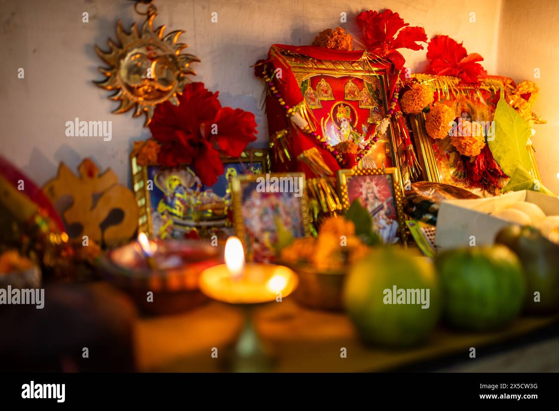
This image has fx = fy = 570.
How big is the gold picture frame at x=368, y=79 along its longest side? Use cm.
27.2

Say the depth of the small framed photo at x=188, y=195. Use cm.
70.8

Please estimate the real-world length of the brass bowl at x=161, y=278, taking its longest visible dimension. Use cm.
9.8

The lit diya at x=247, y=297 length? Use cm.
9.6

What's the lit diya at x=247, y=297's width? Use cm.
6.8

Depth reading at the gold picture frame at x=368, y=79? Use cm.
85.3

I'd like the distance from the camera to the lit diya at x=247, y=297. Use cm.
38.7

